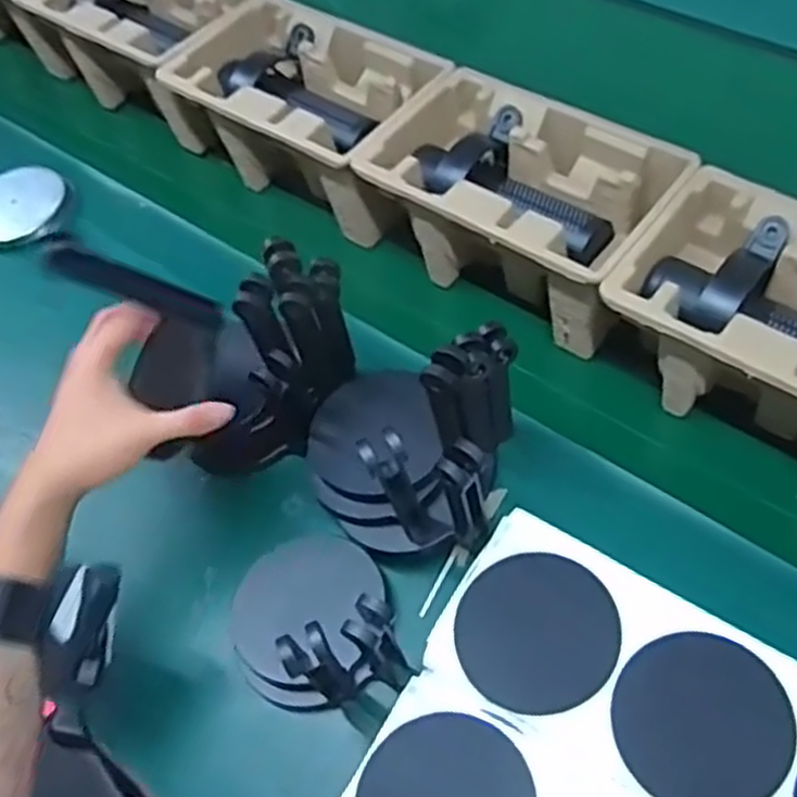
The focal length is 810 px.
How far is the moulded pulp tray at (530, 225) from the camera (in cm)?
63.9
